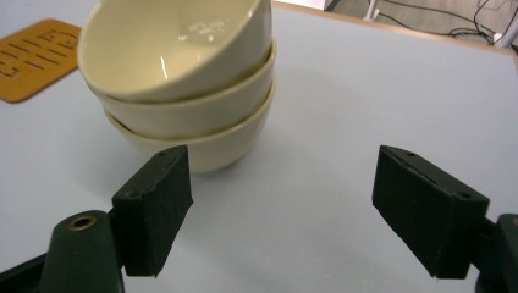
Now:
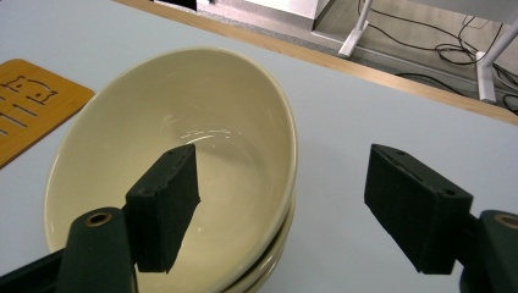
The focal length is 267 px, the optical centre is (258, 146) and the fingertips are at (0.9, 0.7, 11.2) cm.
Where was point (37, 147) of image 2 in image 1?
[67, 78]
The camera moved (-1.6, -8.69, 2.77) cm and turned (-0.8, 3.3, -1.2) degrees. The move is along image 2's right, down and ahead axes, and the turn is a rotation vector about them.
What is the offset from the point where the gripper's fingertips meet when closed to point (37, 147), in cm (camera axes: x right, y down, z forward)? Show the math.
Same point in image 1: (67, 78)
Lens distortion: small
Corrected for the turn = (67, 78) rotated by (0.8, -3.3, 1.2) degrees = (44, 67)
Disparity in y = 67 - 147 = -80 px
Pixels from centre = 67 - 146 = -79 px
Depth = (focal length * move down - pixels from centre * move ahead) / disparity = (267 * (-8.69) - (-79) * 2.77) / (-80) = (-2320.23 - (-218.83)) / (-80) = -2101.4 / (-80) = 26.3 cm
Right of the camera ≈ -22.1 cm
Down from the camera ≈ 0.1 cm
From the fingertips = (right, down, depth) - fingertips = (-22.1, 0.1, 26.3) - (0.9, 0.7, 11.2) = (-23.0, -0.6, 15.1) cm
Would closing now pinch that exact spot? no
